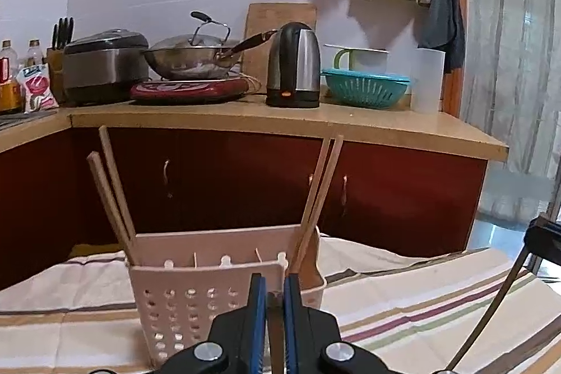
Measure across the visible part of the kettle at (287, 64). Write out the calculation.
Real size ≈ 13.7 cm
Edges: (268, 63), (320, 66)
Size in pixels = √((320 - 268)² + (66 - 63)²) = 52 px
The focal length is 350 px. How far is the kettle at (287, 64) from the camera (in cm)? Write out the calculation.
Distance = focal length · real size / size in pixels = 350 · 13.7 / 52 = 92.2 cm
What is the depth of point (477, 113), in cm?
139.0
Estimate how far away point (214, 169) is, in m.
0.812
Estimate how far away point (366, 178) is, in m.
0.754
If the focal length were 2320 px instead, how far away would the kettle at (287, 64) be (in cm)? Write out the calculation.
Distance = focal length · real size / size in pixels = 2320 · 13.7 / 52 = 611.2 cm
